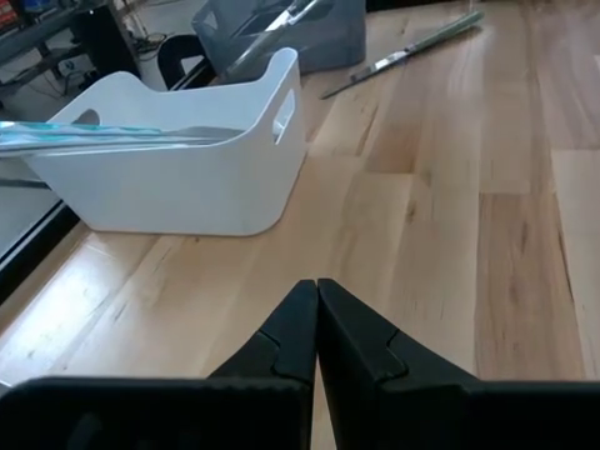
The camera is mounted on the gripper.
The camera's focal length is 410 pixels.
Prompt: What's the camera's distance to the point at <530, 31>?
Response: 16.8 in.

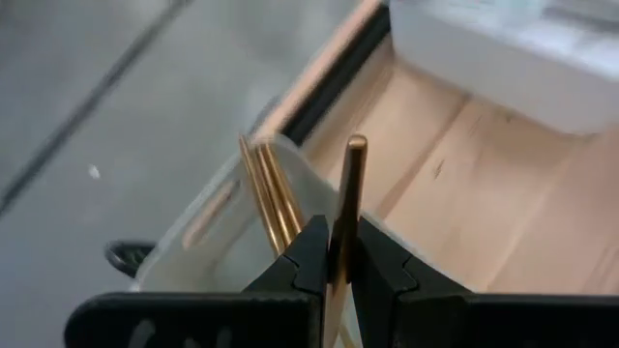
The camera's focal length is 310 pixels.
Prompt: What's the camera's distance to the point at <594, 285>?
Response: 8.3 in.

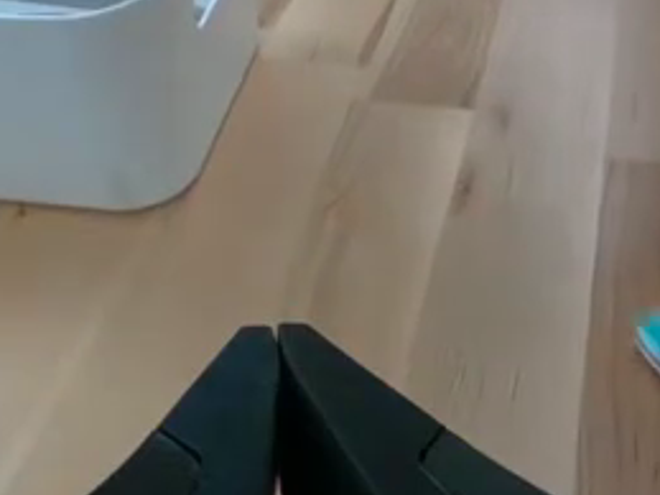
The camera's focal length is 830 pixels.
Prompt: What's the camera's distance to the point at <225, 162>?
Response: 11.6 in.

